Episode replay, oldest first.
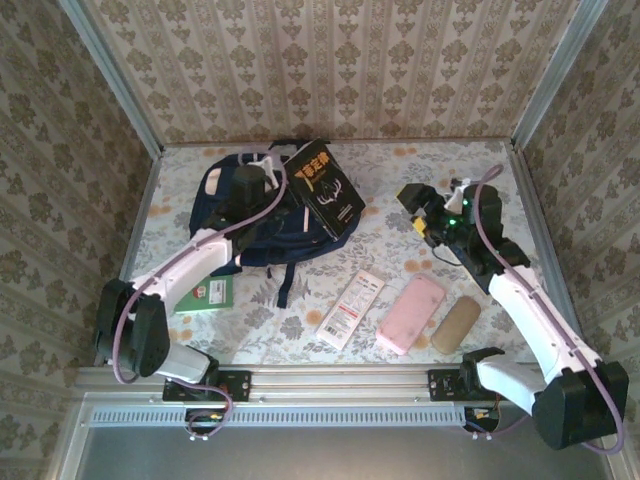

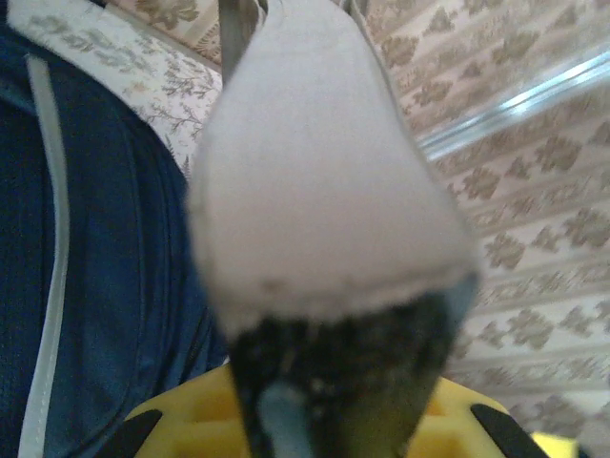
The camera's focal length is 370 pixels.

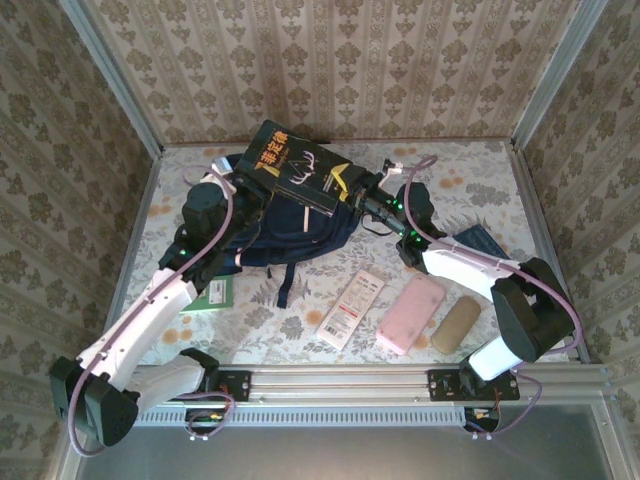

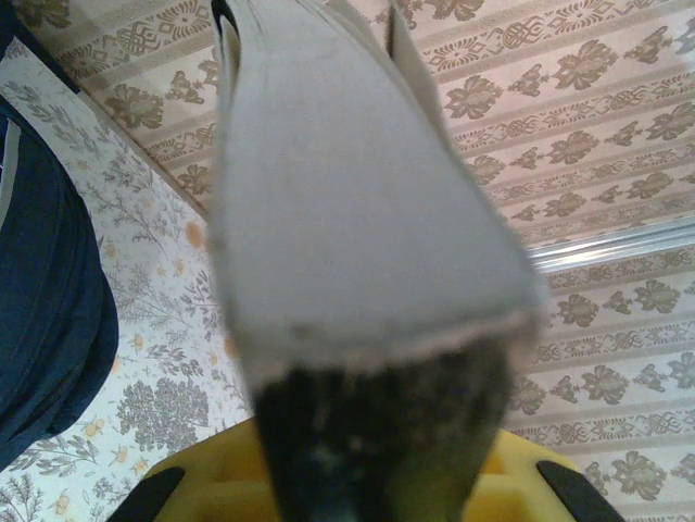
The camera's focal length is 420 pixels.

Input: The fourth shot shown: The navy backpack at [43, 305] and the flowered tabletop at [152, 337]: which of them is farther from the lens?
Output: the flowered tabletop
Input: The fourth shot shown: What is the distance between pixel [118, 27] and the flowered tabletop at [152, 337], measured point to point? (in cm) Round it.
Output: 35 cm
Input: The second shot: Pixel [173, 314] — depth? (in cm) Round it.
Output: 25 cm
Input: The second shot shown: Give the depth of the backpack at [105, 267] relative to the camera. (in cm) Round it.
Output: 21 cm
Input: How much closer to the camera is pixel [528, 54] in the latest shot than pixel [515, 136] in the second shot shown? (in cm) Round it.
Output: 20 cm
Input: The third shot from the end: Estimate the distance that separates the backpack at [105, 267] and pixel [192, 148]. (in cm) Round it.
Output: 21 cm
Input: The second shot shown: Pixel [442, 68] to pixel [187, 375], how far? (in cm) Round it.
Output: 57 cm
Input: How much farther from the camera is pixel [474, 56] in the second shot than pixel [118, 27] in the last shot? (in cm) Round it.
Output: 13 cm
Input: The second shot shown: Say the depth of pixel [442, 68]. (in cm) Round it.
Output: 59 cm
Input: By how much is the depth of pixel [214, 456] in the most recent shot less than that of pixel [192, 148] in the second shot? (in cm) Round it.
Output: 33 cm
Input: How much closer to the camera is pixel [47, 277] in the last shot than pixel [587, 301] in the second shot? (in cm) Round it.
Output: 28 cm
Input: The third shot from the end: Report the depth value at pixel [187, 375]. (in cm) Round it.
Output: 25 cm
